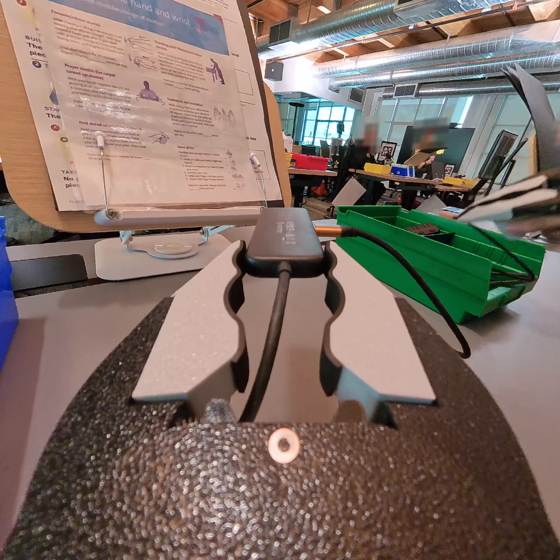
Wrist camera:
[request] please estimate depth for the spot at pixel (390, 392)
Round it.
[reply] Roughly 6cm
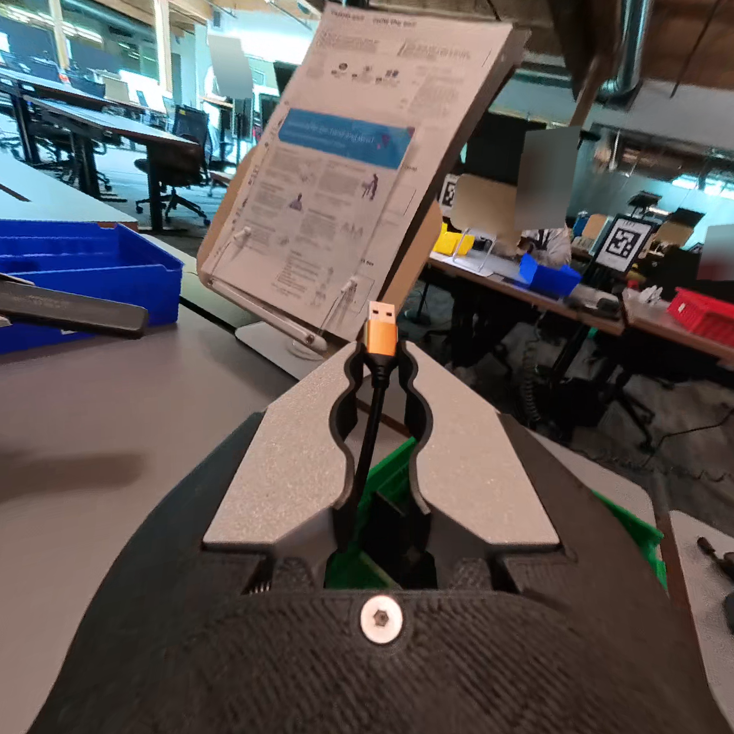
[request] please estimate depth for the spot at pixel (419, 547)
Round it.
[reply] Roughly 27cm
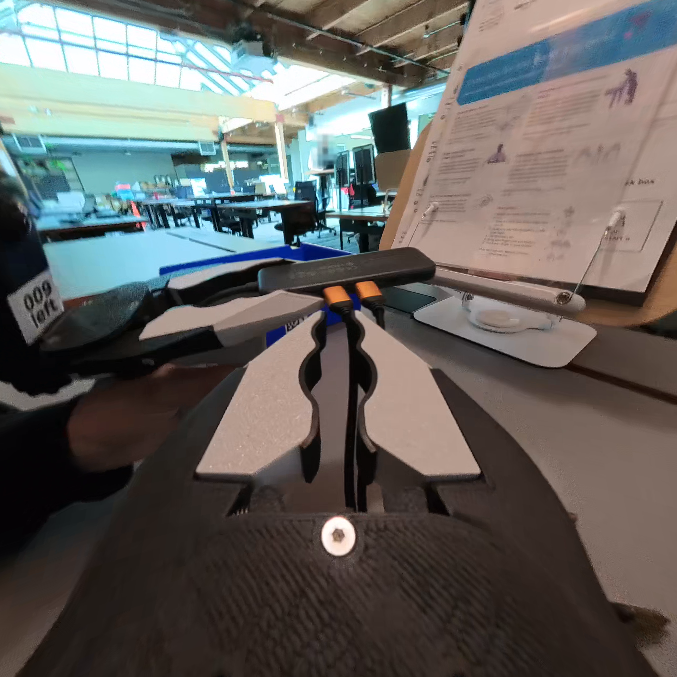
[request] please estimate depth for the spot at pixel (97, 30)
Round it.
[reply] Roughly 425cm
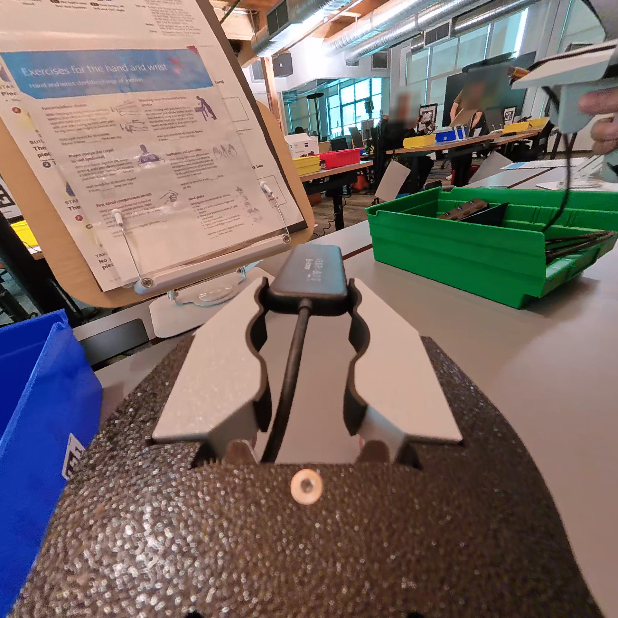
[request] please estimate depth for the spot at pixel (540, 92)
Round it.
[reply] Roughly 458cm
